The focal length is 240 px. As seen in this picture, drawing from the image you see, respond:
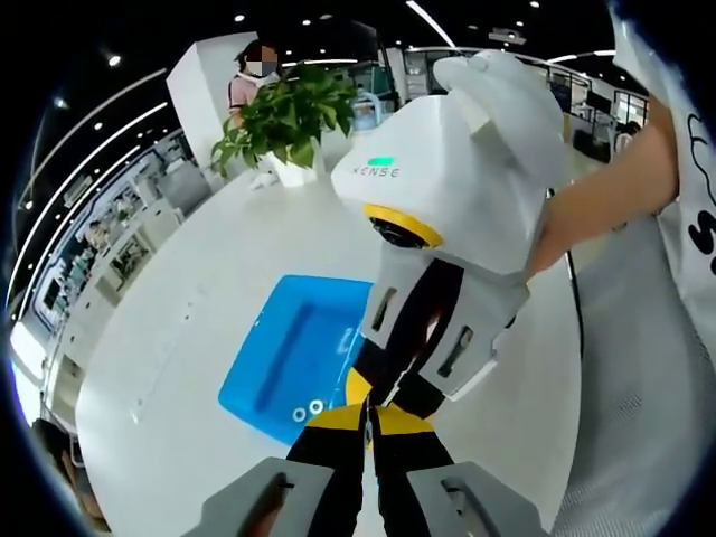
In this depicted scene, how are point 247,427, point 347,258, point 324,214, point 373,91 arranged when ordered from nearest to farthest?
point 247,427, point 347,258, point 324,214, point 373,91

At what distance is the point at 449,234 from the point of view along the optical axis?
65 mm

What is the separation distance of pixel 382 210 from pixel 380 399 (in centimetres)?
10.9

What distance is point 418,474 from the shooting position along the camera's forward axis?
0.05 meters

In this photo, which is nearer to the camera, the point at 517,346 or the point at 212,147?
the point at 517,346

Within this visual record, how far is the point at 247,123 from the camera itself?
0.40 meters

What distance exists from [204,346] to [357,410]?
314 mm

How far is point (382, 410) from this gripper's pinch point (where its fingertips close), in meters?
0.007

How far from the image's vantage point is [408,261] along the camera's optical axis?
0.12m

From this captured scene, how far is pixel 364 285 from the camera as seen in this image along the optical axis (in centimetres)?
23.8

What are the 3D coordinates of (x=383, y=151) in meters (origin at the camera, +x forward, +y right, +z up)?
(0.061, 0.003, 0.041)

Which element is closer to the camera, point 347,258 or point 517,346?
point 517,346

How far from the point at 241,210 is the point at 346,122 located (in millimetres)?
381

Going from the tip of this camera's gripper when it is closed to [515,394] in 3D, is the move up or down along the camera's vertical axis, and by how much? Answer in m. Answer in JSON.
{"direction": "down", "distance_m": 0.043}

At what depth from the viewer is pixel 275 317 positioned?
0.834ft

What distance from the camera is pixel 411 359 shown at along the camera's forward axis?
132 millimetres

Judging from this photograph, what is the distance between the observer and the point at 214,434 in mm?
202

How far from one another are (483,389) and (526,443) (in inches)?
2.92

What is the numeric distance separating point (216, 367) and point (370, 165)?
12.87 inches

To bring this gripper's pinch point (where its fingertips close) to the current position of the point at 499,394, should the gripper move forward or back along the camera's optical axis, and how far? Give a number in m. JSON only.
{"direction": "forward", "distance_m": 0.074}

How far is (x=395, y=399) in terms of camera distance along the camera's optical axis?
121 mm

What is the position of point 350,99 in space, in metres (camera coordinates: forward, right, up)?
(0.440, -0.052, 0.474)

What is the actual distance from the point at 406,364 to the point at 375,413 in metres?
0.04

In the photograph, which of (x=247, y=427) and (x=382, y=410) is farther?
(x=247, y=427)

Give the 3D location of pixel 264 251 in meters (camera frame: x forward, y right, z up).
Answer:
(0.412, -0.203, 0.076)

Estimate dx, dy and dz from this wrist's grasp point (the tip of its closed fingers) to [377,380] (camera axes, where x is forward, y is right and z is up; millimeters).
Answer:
(13, 0, 7)

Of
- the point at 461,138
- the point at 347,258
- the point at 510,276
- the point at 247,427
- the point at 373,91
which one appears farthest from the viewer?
the point at 373,91
